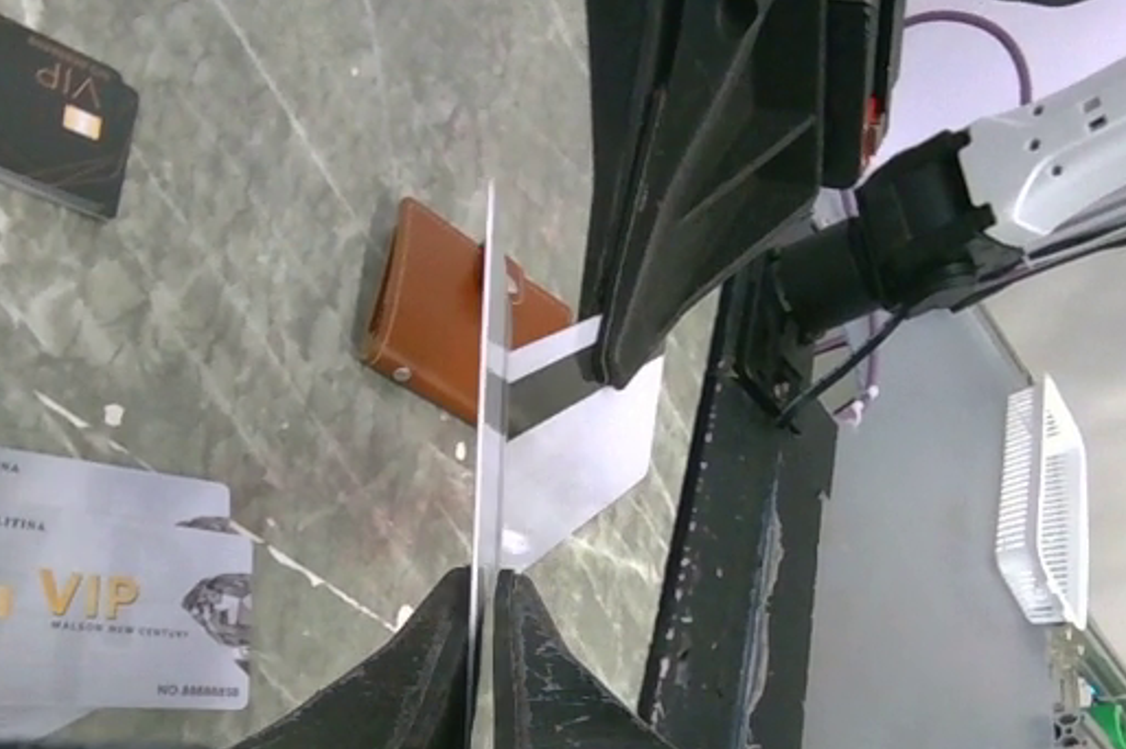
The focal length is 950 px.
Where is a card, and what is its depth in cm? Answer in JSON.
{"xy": [95, 607], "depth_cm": 26.2}
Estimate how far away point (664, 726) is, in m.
0.438
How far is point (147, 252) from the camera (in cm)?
31.5
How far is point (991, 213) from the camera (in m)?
0.507
